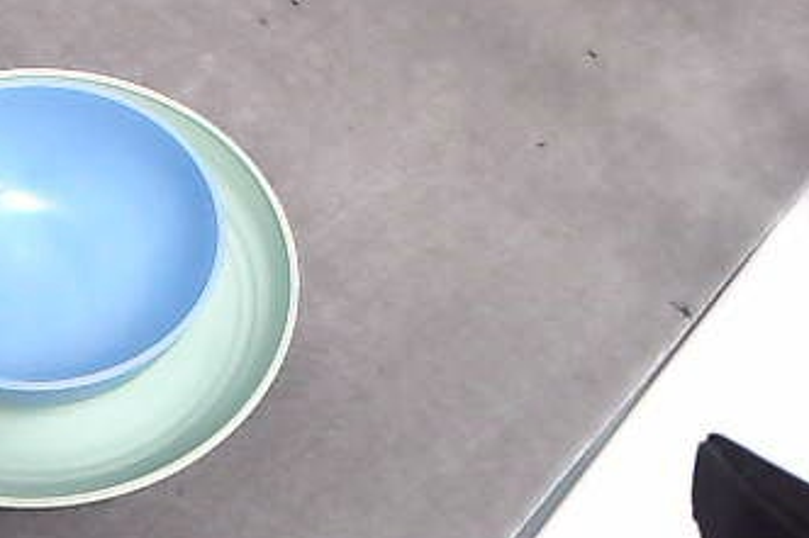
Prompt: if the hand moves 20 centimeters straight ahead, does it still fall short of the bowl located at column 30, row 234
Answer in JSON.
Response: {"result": true}

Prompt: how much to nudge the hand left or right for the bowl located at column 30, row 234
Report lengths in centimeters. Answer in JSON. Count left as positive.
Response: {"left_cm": 11.1}

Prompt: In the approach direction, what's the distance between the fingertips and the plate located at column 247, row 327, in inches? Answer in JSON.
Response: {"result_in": 11.7}

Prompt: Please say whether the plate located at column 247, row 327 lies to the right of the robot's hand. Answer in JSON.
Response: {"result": false}

